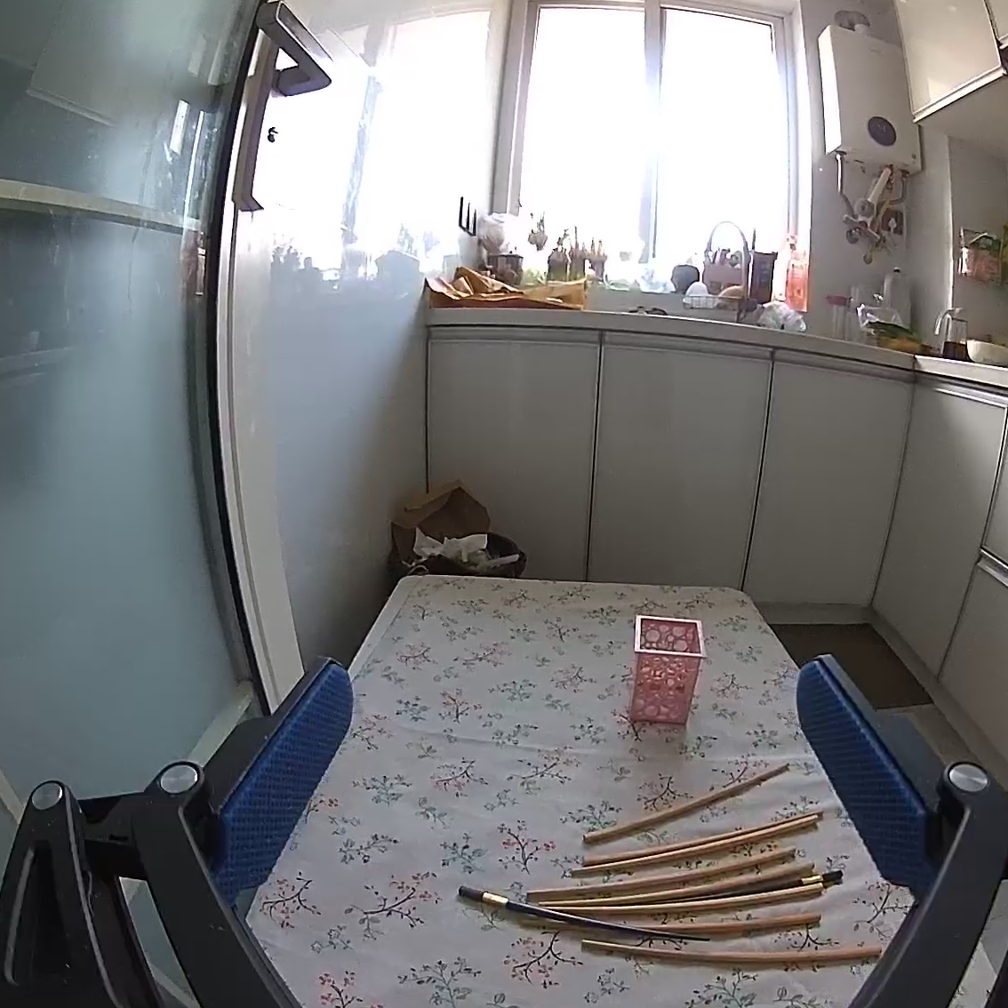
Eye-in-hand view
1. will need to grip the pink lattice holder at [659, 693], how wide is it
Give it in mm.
About 71mm
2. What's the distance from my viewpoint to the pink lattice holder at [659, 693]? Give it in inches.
About 22.9in
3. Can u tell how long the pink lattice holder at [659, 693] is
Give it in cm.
About 12.4cm
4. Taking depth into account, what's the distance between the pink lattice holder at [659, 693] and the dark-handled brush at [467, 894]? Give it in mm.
About 307mm
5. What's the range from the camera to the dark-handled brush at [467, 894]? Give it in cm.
About 35.2cm
